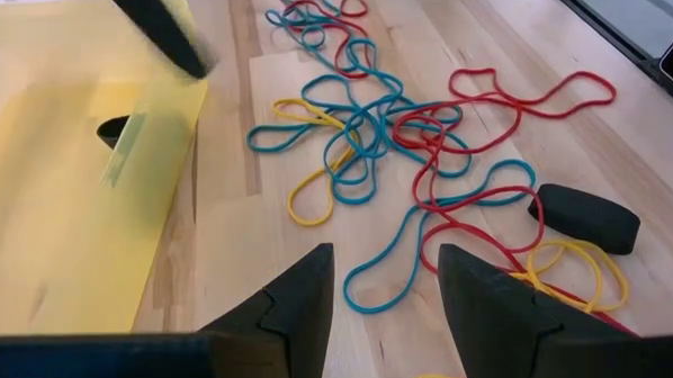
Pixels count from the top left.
> How far is the small black block located at (590, 218) from the end effector fingertips? In centimeters, please. Tell me briefly.
Around 15.2 centimetres to the small black block located at (590, 218).
> Q: lateral offset of the translucent yellow bin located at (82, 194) from the end effector's fingertips. In centimeters, please. Tell me briefly.
For the translucent yellow bin: 19.5 centimetres to the left.
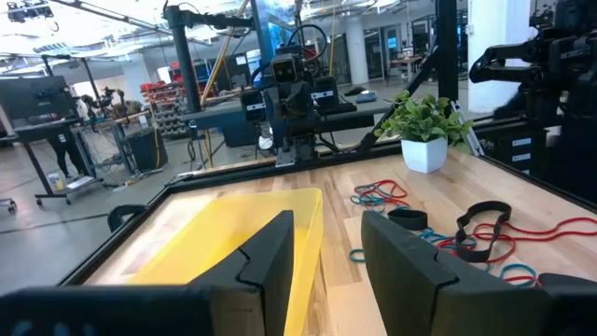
> How far is the translucent yellow bin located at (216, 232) from the end effector fingertips? In centimeters, please. Tell me briefly.
Around 31.6 centimetres to the translucent yellow bin.
